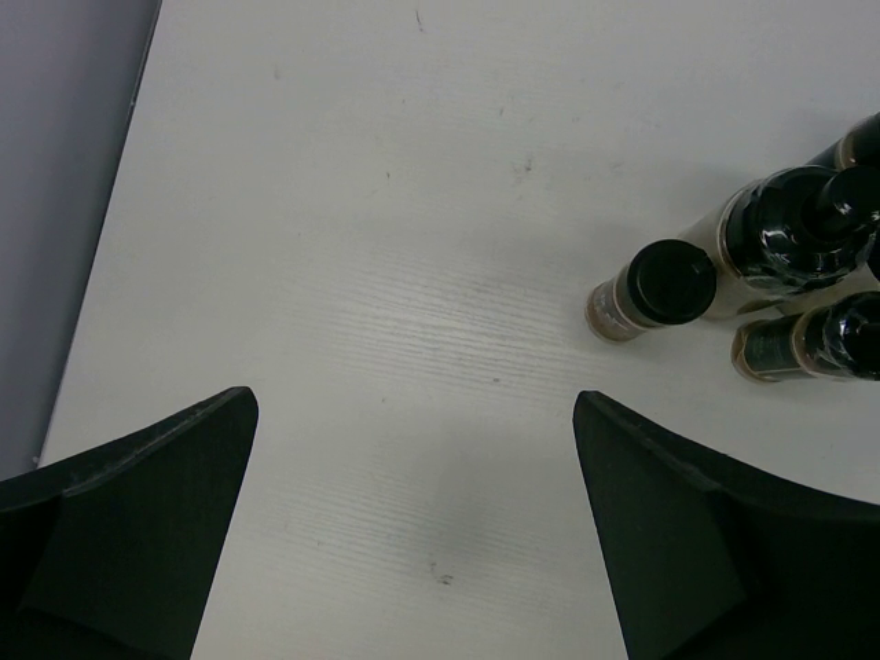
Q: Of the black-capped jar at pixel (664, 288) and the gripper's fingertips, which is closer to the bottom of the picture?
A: The gripper's fingertips are closer to the bottom edge than the black-capped jar at pixel (664, 288).
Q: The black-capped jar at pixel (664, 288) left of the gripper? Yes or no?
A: no
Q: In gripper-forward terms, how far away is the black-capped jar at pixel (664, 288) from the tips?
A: About 9 cm along the axis.
